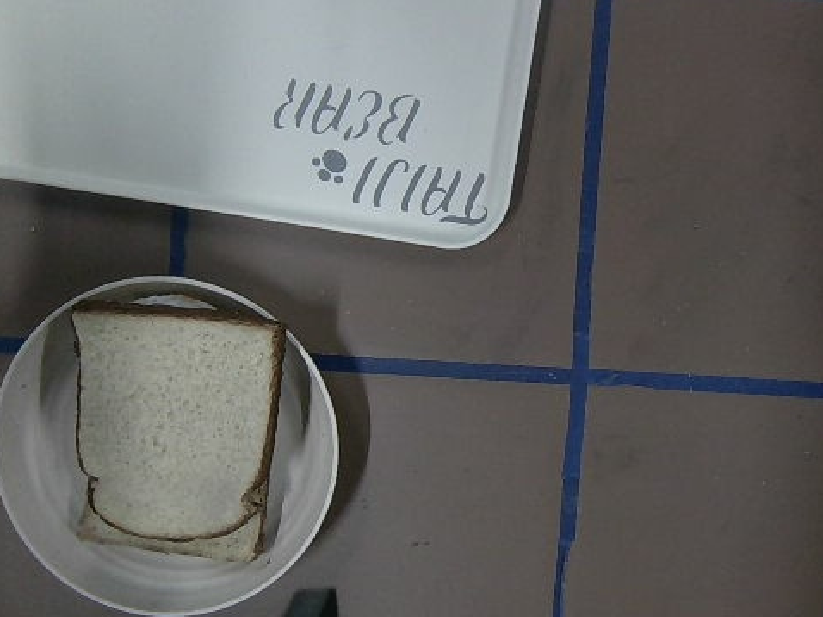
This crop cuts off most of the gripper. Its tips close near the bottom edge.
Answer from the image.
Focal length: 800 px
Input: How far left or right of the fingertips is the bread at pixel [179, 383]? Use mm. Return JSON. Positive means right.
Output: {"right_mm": -198}
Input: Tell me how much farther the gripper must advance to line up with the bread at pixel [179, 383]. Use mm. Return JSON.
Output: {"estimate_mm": 277}
